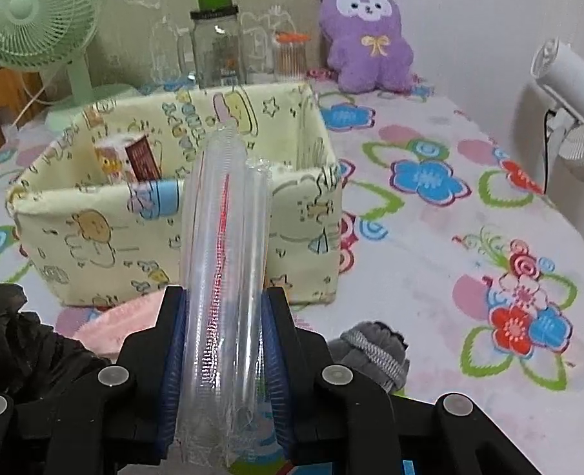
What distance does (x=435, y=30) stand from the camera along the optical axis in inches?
25.68

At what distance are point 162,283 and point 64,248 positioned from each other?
64 mm

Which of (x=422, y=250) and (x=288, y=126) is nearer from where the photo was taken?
(x=422, y=250)

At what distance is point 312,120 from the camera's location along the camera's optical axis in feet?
0.84

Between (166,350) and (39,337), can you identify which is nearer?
(166,350)

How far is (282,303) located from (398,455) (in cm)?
5.9

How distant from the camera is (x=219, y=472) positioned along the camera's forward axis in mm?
171

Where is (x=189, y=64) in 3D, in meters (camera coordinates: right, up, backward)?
(-0.181, 0.316, -0.658)

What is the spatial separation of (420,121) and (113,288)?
0.41 metres

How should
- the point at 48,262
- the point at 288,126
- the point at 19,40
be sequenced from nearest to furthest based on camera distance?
the point at 48,262, the point at 288,126, the point at 19,40

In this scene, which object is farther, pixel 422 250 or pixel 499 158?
pixel 499 158

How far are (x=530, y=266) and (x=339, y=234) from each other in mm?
172

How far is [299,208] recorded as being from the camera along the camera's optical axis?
204 mm

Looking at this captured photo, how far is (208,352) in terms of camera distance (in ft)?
0.35

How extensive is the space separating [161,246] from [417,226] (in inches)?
7.99

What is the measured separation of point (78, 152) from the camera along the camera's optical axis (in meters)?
0.27

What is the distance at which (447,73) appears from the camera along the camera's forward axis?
2.318 feet

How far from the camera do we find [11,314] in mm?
108

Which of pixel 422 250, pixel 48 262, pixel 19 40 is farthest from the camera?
pixel 19 40

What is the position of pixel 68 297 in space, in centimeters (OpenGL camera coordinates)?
(-15.1, -4.4, -24.0)

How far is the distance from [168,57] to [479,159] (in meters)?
0.55

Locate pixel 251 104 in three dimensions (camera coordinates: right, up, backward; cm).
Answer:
(-3.1, 10.9, -31.3)

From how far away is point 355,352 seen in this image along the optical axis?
0.608ft
